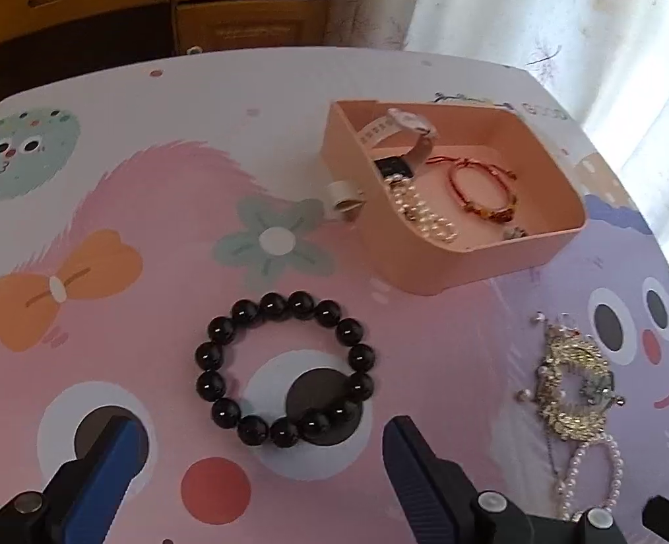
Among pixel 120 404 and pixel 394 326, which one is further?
pixel 394 326

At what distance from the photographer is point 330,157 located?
0.936 ft

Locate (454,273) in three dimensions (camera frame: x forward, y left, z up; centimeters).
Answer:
(23.9, -7.3, 0.0)

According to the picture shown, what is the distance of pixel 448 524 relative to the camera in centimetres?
6.8

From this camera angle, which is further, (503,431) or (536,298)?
(536,298)

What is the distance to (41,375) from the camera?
17.7cm

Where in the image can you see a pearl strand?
(428, 213)

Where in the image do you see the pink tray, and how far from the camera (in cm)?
(412, 261), 22.9 cm

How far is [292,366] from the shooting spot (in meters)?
0.213

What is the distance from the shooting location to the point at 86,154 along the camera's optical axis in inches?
10.37

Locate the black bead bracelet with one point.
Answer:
(285, 368)

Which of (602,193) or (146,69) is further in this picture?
(602,193)

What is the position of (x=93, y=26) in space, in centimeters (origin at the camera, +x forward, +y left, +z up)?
(61.9, 46.6, 53.2)

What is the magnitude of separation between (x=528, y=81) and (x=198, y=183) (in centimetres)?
47.7

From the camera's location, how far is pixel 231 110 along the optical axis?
0.313m

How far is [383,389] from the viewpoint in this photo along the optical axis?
217 mm

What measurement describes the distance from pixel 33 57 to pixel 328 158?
2.612 feet

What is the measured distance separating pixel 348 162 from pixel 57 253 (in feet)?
0.654

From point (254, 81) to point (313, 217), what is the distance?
16.8cm

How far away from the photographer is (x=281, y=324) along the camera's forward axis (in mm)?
224
